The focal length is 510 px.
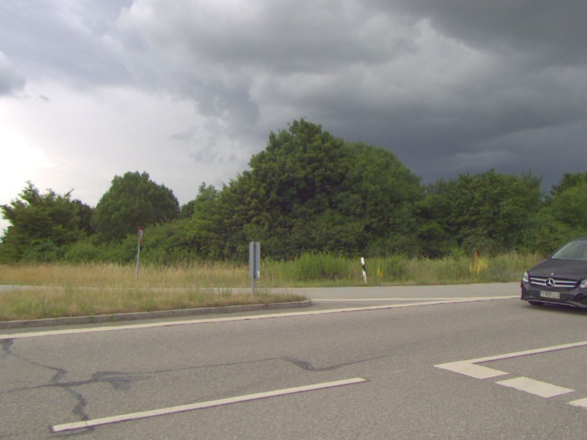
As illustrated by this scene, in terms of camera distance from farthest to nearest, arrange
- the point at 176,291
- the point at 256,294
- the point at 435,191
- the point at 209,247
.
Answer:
the point at 435,191, the point at 209,247, the point at 256,294, the point at 176,291

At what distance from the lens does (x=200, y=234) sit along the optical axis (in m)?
31.9

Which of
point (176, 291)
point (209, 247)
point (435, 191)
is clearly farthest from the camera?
point (435, 191)

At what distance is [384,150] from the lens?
39091mm

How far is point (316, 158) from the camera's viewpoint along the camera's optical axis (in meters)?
33.0

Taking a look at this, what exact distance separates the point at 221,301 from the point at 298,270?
34.9 ft

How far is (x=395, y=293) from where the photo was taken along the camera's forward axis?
12662 millimetres

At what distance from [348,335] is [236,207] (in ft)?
81.8

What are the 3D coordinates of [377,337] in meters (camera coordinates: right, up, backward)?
(1.19, -1.61, -7.42)

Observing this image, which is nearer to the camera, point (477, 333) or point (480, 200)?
point (477, 333)

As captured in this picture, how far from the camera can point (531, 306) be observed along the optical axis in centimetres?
1105

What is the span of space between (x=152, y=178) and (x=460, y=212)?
3012 cm

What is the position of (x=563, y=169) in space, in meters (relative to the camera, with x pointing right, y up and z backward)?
(22.19, 4.00, -44.74)

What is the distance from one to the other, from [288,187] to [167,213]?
1478 centimetres

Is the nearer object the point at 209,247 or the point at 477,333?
the point at 477,333

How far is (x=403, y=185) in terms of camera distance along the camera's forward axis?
32.9m

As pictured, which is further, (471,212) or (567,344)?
(471,212)

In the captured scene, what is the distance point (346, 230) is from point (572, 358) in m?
23.0

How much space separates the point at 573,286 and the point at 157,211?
35.1 meters

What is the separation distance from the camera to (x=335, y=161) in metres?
33.0

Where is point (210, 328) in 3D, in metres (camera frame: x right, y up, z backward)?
(-1.28, -1.59, -7.75)

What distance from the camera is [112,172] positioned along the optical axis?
4299 cm

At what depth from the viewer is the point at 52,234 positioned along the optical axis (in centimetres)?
3668
